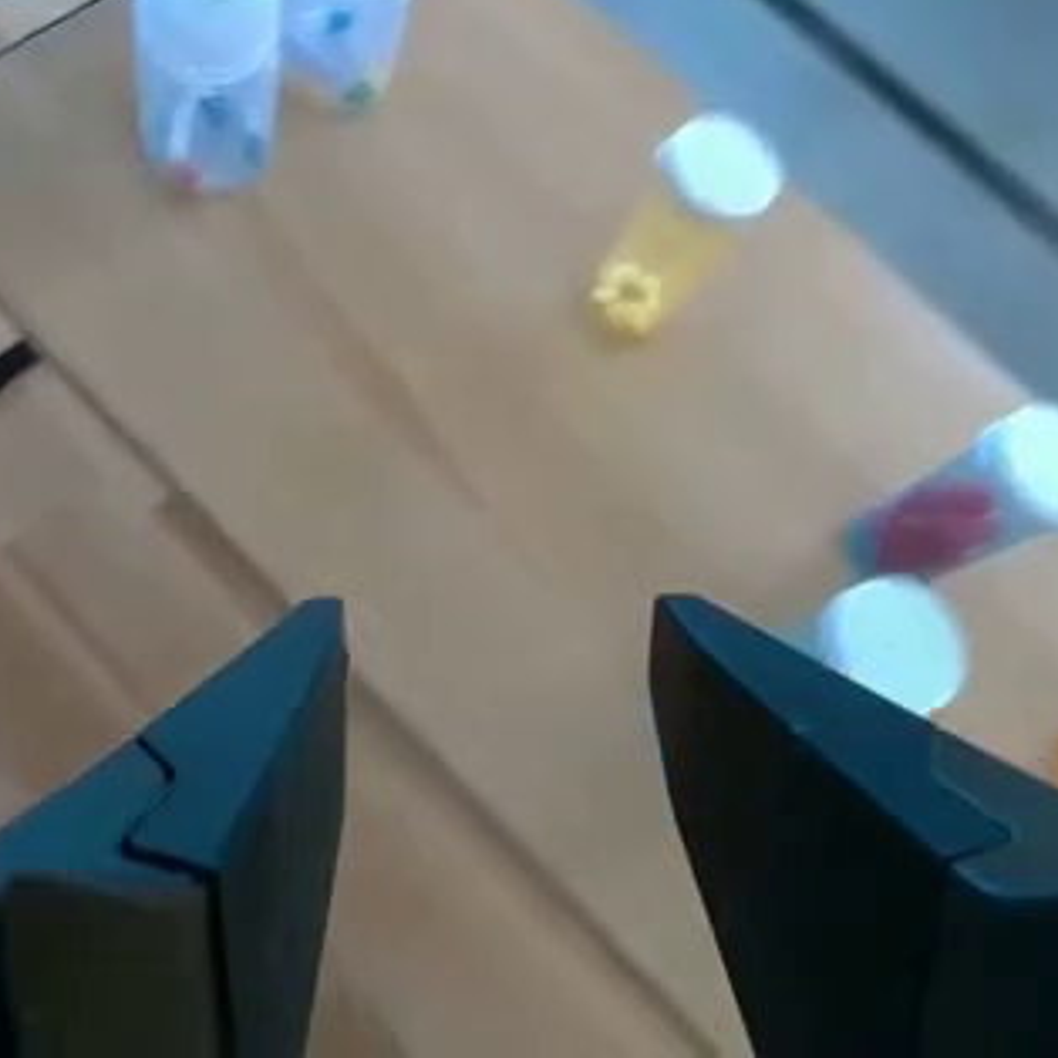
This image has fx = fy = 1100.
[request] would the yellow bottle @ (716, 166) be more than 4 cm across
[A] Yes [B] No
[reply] [B] No
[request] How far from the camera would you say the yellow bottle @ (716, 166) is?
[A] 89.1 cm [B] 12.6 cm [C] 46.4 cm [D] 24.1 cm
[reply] [D] 24.1 cm
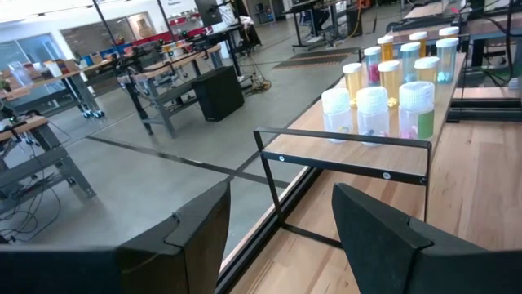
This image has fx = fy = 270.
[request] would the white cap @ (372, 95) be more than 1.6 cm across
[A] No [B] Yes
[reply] [B] Yes
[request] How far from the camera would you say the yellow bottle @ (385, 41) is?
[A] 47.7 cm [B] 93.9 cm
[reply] [A] 47.7 cm
